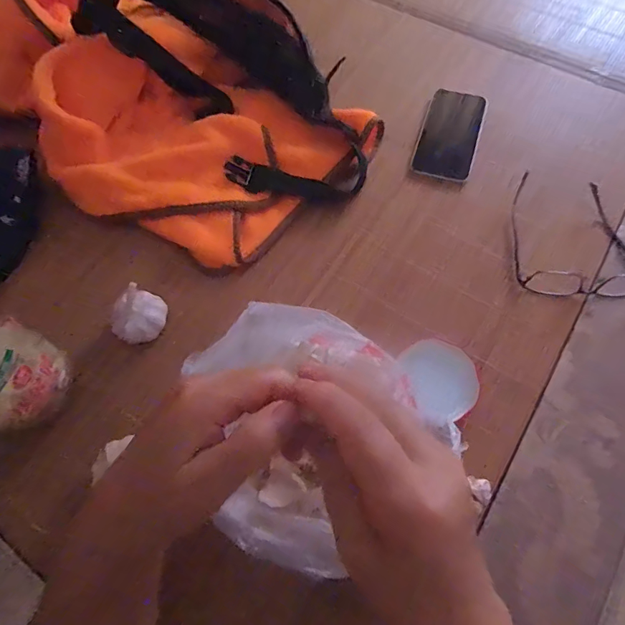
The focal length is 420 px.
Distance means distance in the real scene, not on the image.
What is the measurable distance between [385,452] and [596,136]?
553 mm

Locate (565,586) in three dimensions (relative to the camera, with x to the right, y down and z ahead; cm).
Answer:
(20.7, 22.4, 34.2)

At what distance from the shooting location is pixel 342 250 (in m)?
0.47

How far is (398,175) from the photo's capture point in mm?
512

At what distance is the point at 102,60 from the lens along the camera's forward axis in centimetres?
47.5

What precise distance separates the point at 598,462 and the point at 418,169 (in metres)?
0.36

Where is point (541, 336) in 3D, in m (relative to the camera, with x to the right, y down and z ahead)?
(0.234, 0.025, 0.428)

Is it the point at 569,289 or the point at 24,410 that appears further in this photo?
the point at 569,289

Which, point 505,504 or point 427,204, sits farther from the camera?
point 427,204

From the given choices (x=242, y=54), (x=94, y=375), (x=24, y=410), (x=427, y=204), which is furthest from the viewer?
(x=242, y=54)

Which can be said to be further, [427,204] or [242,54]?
[242,54]

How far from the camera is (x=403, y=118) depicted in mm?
557

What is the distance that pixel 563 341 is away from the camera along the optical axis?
42.5 cm

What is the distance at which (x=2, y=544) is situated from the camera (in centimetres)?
36.9

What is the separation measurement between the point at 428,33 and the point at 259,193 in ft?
1.21

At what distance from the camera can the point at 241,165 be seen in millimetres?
495

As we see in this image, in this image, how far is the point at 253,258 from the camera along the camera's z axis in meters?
0.47

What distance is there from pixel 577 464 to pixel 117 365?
450 millimetres

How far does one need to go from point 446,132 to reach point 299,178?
0.656 feet

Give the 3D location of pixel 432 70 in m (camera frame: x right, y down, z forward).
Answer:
(0.169, -0.340, 0.587)

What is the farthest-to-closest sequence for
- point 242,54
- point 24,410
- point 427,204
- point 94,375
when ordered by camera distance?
point 242,54
point 427,204
point 94,375
point 24,410

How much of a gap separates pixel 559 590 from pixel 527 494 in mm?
72

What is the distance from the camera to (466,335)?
0.43 meters
